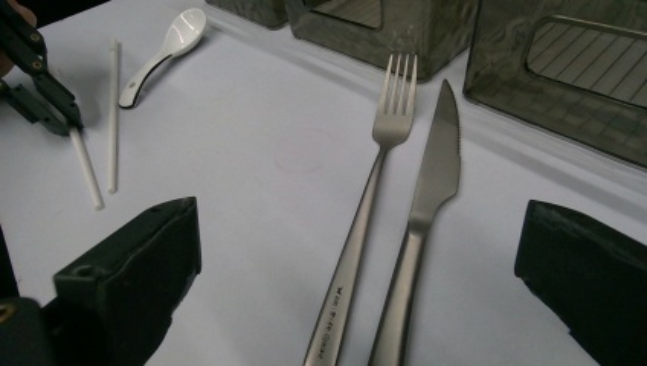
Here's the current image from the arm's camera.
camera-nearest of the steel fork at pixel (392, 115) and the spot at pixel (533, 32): spot at pixel (533, 32)
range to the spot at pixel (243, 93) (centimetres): 26.4
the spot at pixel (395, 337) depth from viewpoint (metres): 0.132
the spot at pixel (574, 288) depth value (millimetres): 68
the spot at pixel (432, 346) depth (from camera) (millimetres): 129
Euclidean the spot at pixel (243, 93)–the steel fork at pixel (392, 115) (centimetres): 12.2
